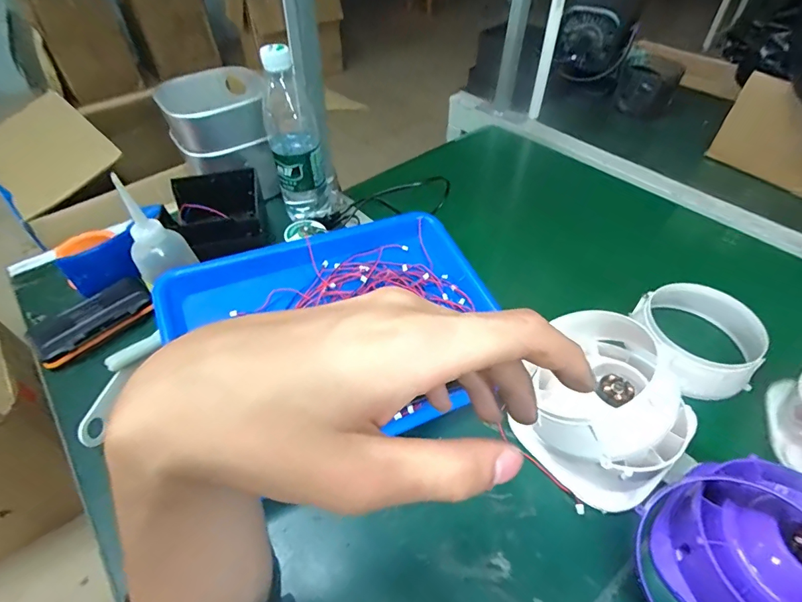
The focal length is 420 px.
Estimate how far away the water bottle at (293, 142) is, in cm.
56.0
